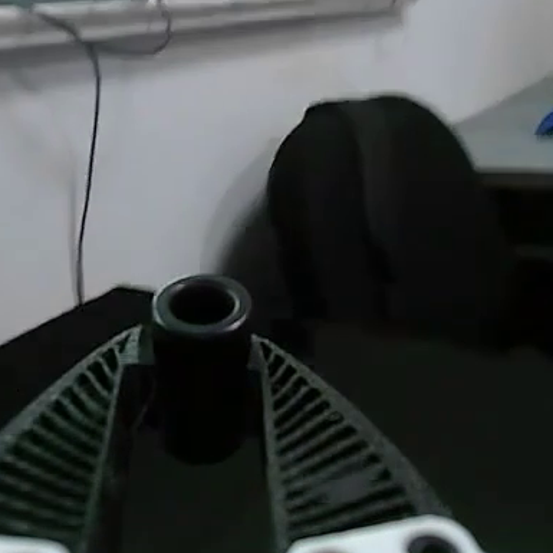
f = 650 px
* **distance camera to the black sleeve at x=197, y=385:** 5 in
